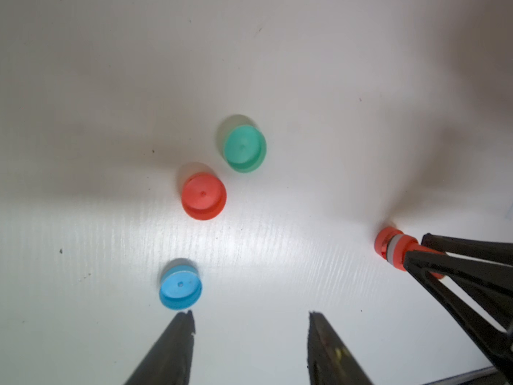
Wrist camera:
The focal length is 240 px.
Starting at the green cap at (245, 143) in the picture, would you move down or up to reach the blue cap at (182, 287)?
1: up
2: down
-> 2
For the red cap at (204, 193) to reach the blue cap at (182, 287), which vertical direction in the image does it need to move?
1: down
2: up
-> 1
As seen in the picture, which way should the gripper move horizontally to make room between itself and the red cap at (204, 193)?
1: right
2: left
-> 1
